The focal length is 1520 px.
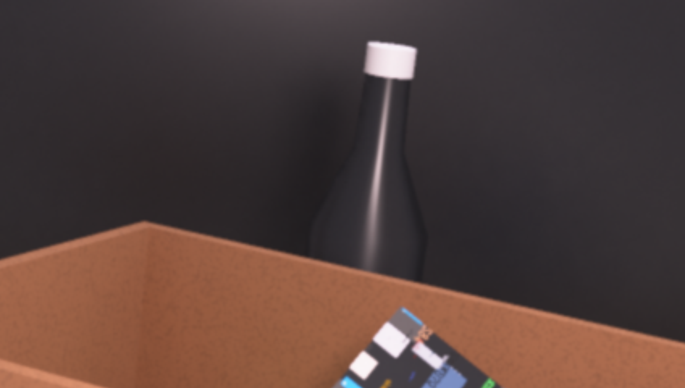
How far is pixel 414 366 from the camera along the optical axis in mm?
780

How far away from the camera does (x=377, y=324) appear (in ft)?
2.97

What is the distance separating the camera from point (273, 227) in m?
1.30

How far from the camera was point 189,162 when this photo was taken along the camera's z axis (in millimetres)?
1282

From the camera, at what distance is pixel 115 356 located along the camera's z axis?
37.55 inches

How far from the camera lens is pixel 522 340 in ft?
2.85

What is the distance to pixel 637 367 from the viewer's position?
33.23 inches

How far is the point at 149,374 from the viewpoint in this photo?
97.7 cm

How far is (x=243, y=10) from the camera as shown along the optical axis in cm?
126.1
